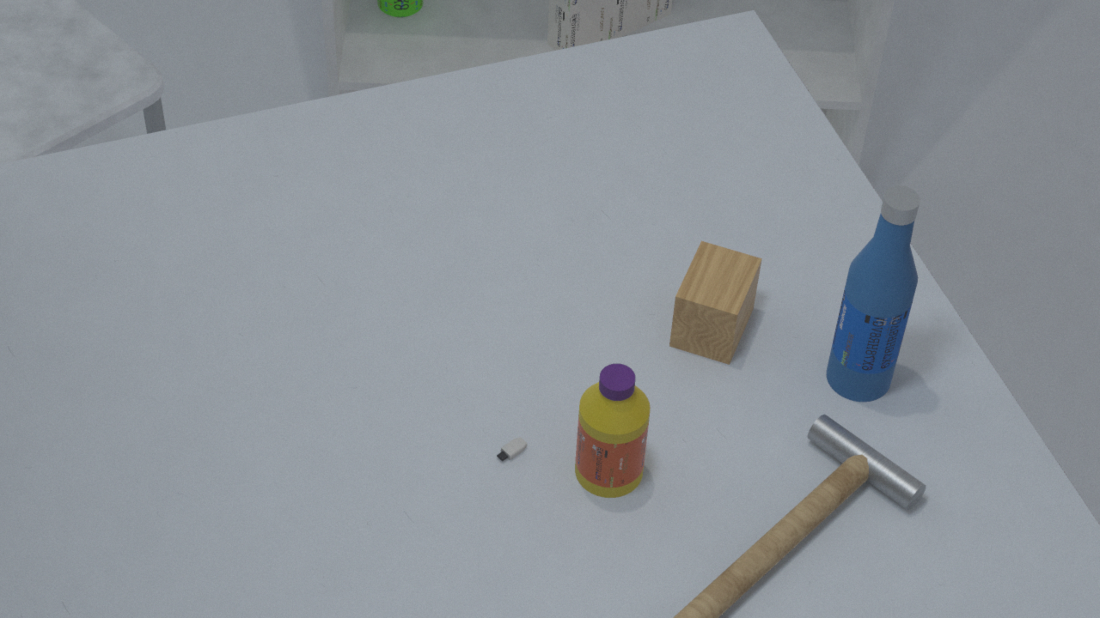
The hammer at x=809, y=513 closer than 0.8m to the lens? No
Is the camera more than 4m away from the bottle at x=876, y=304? No
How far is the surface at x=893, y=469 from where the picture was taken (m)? Roughly 1.60m
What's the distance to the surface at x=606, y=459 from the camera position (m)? Roughly 1.57m
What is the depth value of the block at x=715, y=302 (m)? Roughly 1.67m
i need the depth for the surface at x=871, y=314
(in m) Roughly 1.60m
